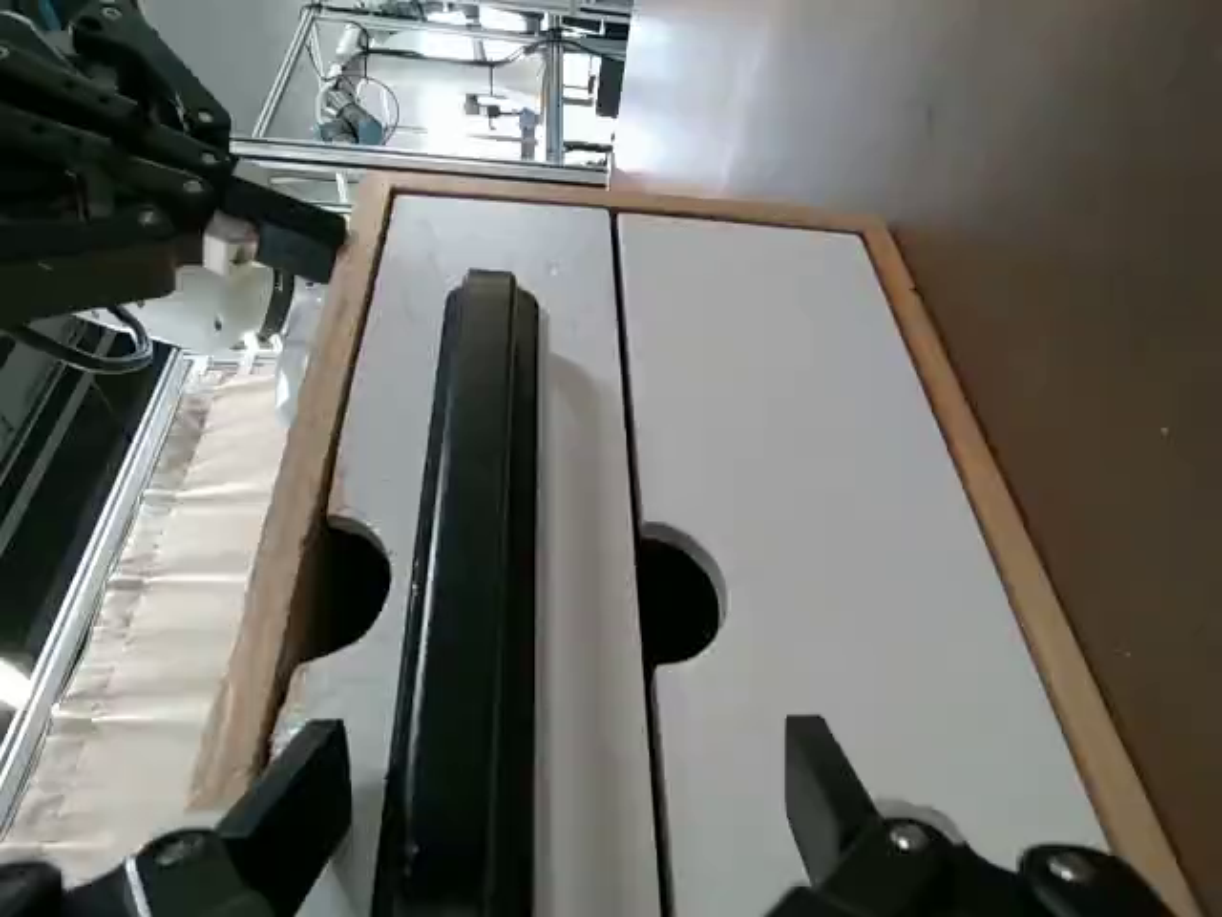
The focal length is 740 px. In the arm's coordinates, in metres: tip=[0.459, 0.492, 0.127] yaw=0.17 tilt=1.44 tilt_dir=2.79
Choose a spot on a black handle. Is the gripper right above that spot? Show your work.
Black handle: pixel (457, 593)
Spot straight below the gripper: (1142, 721)
Offset right in the picture ≈ 0.017 m (as if seen from straight overhead; perspective puts the point's pixel left of the landing spot)
Offset up in the picture ≈ 0.022 m
Picture right, in the arm's axes = (cos(yaw), sin(yaw)) = (cos(0.17), sin(0.17)) = (0.986, 0.169)
Picture up, in the arm's axes = (-sin(yaw), cos(yaw)) = (-0.169, 0.986)
Move = offset right × picture right + offset up × picture up = 0.017 × (0.986, 0.169) + 0.022 × (-0.169, 0.986) = (0.013, 0.025) m
Goal = tip + move = (0.459, 0.492) + (0.013, 0.025) = (0.472, 0.517) m
Length of the move = √(0.013² + 0.025²) = 0.028 m
Lined up (within 0.02 m)? 0.028 ≥ 0.02, so no
